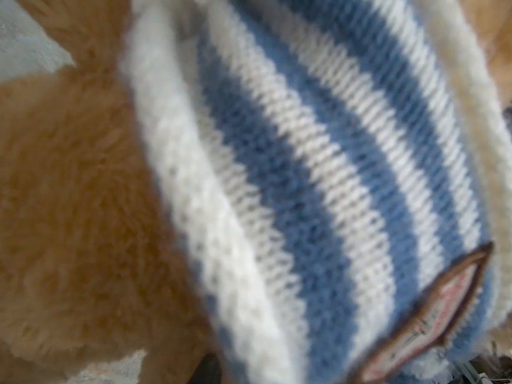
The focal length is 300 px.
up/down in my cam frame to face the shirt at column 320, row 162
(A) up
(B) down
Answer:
(A)
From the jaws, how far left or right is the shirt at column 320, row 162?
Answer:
Right by 0.4 inches.
